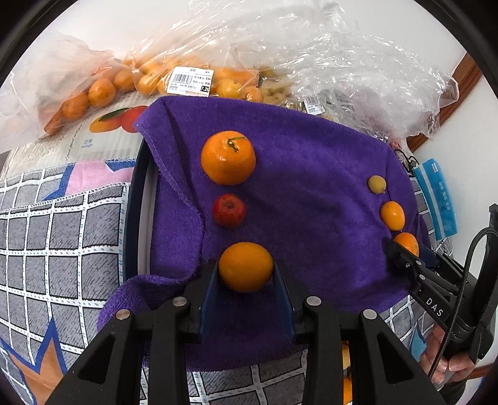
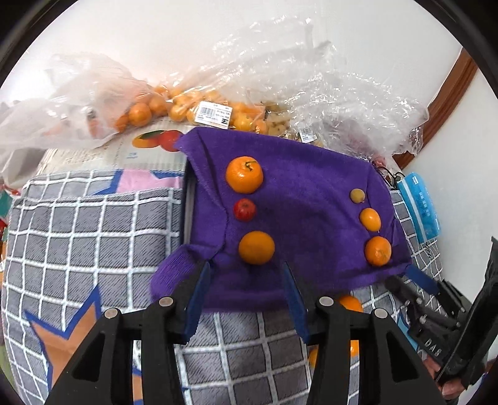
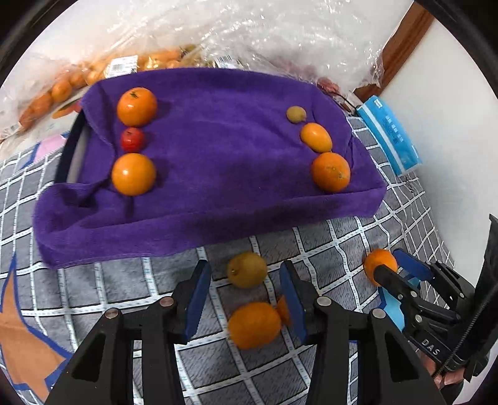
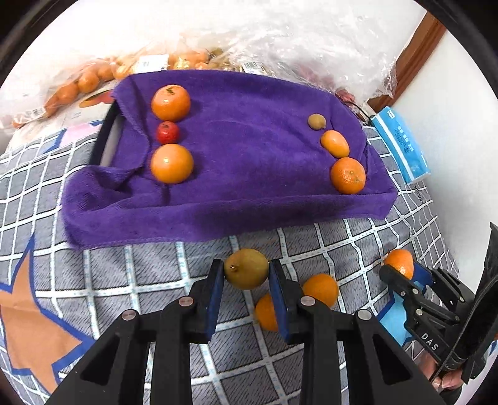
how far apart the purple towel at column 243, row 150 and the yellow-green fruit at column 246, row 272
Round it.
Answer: I get 13 cm.
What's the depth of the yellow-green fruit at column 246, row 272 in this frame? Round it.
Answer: 11 cm, roughly.
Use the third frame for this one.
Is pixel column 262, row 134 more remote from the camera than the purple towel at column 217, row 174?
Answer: Yep
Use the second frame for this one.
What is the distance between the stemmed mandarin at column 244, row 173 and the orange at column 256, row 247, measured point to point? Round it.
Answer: Approximately 8 cm.
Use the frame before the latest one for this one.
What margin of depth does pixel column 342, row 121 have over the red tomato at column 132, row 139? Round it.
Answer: 9 cm behind.
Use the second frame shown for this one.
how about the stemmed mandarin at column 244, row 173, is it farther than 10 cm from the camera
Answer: Yep
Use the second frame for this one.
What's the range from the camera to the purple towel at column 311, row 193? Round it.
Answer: It's about 26 cm away.
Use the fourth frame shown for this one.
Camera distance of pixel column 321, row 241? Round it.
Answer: Somewhere near 18 cm.
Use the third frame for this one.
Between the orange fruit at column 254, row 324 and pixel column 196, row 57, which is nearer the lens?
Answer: Should be the orange fruit at column 254, row 324.
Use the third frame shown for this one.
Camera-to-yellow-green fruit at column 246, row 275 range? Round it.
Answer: It's about 12 cm away.
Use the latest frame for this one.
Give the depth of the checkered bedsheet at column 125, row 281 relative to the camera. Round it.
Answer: 12 cm, roughly.
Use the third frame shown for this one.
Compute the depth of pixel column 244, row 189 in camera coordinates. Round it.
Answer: The camera is 17 cm from pixel column 244, row 189.
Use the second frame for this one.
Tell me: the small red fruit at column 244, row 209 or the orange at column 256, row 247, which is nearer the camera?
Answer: The orange is the nearer one.
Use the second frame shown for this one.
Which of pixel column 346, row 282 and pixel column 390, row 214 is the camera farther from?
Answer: It would be pixel column 390, row 214.
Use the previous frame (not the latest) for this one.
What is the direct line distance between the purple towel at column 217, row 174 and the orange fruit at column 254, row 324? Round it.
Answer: Straight line: 12 cm.
